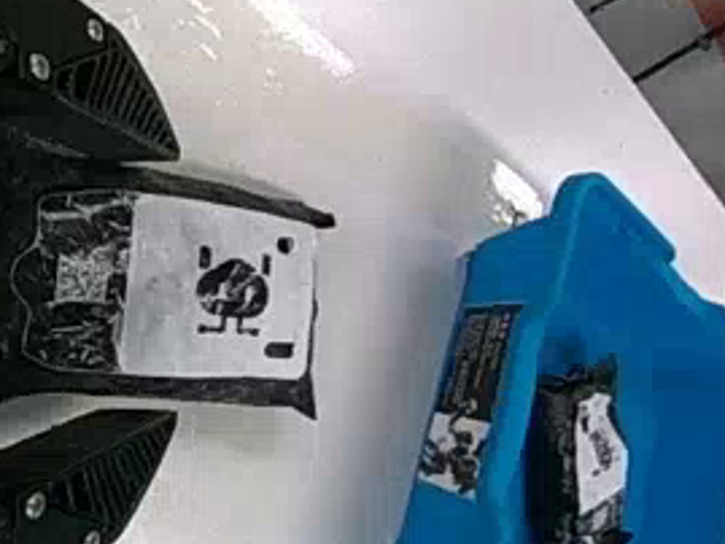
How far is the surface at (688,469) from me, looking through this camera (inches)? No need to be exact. Close to 18 inches.
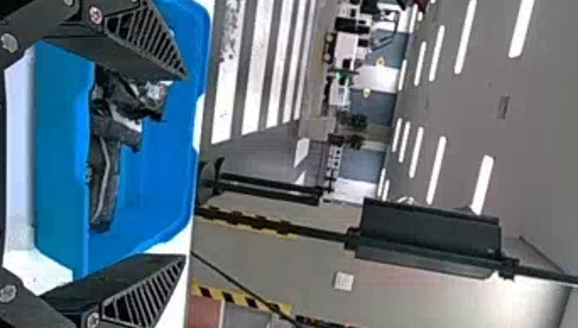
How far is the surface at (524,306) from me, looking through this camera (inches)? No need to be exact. Close to 96 inches.
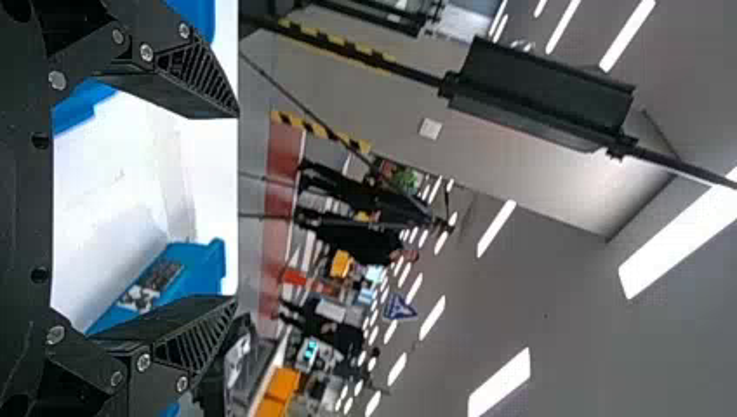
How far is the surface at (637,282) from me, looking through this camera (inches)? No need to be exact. Close to 91 inches.
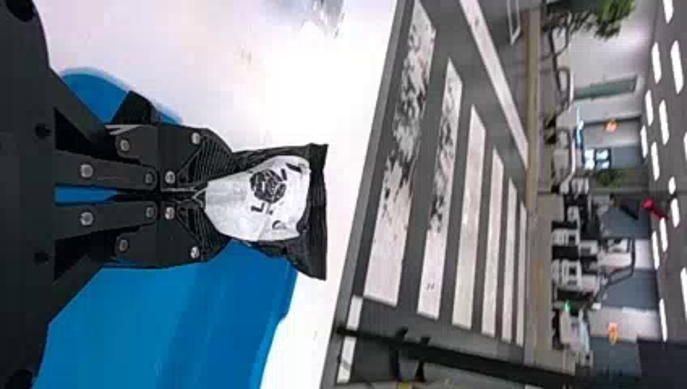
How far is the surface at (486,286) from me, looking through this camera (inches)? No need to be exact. Close to 156 inches.
